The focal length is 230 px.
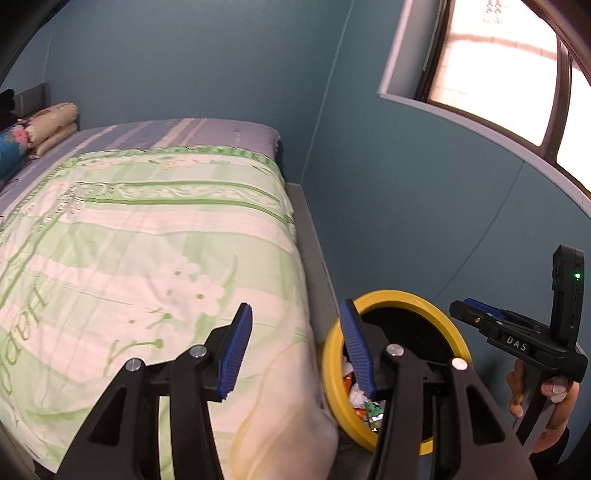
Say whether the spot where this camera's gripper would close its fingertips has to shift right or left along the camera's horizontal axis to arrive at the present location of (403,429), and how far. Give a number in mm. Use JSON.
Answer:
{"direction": "right", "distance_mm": 29}

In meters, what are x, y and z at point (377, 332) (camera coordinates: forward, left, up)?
(0.090, -0.036, -0.035)

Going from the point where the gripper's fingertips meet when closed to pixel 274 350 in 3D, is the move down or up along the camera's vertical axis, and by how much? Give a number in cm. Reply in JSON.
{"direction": "down", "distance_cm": 9.2}

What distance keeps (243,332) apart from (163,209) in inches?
17.50

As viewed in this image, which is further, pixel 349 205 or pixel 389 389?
pixel 349 205

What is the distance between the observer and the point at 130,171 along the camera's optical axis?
53.3cm

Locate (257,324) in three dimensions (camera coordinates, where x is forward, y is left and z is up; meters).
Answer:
(0.287, 0.050, -0.097)

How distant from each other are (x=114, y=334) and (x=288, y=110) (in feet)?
5.358

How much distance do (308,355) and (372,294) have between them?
136mm

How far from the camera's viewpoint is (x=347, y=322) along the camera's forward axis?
0.105m

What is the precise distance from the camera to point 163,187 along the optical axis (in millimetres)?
491

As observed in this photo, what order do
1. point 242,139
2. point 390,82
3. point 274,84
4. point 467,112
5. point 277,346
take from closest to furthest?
point 277,346, point 467,112, point 390,82, point 242,139, point 274,84

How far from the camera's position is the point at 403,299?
35.0 cm

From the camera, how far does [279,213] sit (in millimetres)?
525

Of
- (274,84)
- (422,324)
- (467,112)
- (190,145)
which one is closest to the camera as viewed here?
(422,324)

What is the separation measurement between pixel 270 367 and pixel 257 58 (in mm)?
1680

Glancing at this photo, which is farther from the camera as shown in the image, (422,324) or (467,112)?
(467,112)

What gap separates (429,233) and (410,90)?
0.661 meters

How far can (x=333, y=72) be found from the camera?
3.932ft

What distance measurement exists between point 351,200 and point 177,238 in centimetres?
75.1

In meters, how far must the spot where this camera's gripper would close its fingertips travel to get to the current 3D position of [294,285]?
0.257

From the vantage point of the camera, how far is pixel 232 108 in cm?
132.7

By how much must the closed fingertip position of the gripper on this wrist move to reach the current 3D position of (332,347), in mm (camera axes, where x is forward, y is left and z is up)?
(128, -45, -83)

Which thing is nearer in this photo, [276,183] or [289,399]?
[289,399]

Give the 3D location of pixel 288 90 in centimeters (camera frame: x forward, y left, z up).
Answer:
(129.0, 4.8, 111.7)

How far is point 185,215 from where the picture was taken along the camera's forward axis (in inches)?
16.77

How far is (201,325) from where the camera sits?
0.265 meters
